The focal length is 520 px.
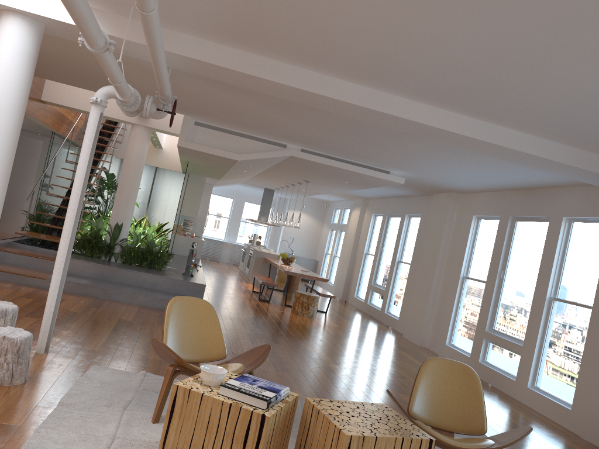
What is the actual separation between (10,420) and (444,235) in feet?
24.0

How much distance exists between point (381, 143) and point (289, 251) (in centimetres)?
1117

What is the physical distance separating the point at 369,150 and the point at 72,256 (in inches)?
183

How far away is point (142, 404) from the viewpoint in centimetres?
367

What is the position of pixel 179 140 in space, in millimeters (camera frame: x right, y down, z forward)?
(-1672, -1174, 7253)

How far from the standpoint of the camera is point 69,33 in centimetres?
426

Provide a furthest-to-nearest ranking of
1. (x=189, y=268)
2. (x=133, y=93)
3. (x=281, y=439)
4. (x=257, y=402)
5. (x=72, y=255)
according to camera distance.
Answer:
(x=189, y=268)
(x=72, y=255)
(x=133, y=93)
(x=281, y=439)
(x=257, y=402)

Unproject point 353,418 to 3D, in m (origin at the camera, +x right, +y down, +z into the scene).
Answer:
(0.28, 1.04, 2.76)

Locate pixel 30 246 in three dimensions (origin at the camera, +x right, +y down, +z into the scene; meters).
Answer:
(-4.08, 0.33, 7.87)

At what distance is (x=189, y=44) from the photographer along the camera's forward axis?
4.20 m

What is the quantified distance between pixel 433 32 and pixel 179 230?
33.0 feet

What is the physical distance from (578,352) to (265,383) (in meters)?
4.39

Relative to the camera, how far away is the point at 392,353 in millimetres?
7693

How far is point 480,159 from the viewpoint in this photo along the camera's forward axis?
5.95 meters

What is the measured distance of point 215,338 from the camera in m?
4.12

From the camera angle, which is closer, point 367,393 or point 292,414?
point 292,414

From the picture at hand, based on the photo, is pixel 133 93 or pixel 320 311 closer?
pixel 133 93

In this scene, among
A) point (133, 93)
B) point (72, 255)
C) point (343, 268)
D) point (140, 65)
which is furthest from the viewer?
point (343, 268)

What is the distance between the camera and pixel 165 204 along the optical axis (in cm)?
1256

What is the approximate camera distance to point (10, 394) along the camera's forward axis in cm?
336

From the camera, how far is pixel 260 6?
11.0ft

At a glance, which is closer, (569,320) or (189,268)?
(569,320)

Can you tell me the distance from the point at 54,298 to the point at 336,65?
2.98 meters
